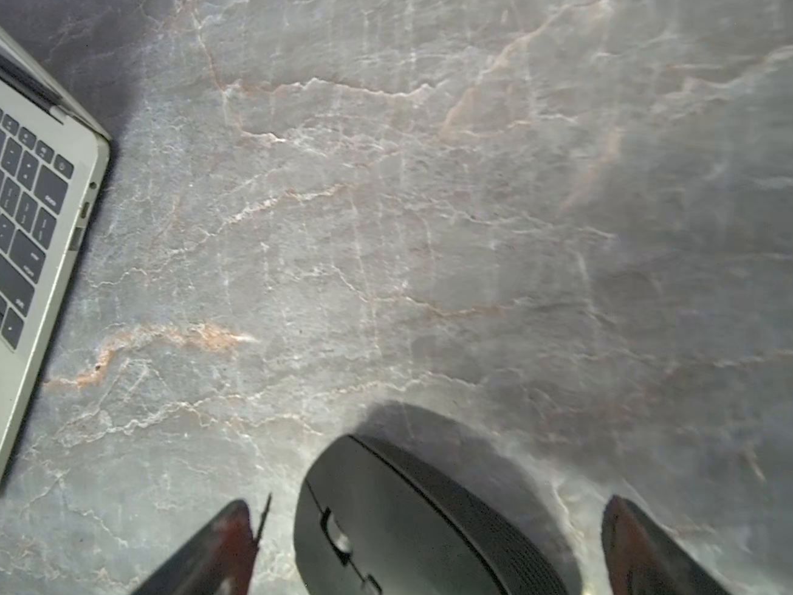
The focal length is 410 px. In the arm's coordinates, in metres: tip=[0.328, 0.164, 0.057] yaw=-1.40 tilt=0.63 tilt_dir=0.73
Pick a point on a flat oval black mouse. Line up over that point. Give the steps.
Flat oval black mouse: pixel (427, 576)
Going straight down, the gripper lands at: (475, 466)
Offset right in the picture ≈ -0.007 m
Offset up in the picture ≈ -0.021 m
Picture right, in the arm's axes = (cos(yaw), sin(yaw)) = (cos(-1.40), sin(-1.40)) = (0.170, -0.985)
Picture up, in the arm's axes = (-sin(yaw), cos(yaw)) = (0.985, 0.170)
Move = offset right × picture right + offset up × picture up = -0.007 × (0.170, -0.985) + (-0.021) × (0.985, 0.170) = (-0.022, 0.003) m
New position = tip + move = (0.328, 0.164) + (-0.022, 0.003) = (0.306, 0.167) m
Distance to move = √((-0.022)² + 0.003²) = 0.022 m
Lined up to begin with (within 0.02 m)? 0.022 ≥ 0.02, so no
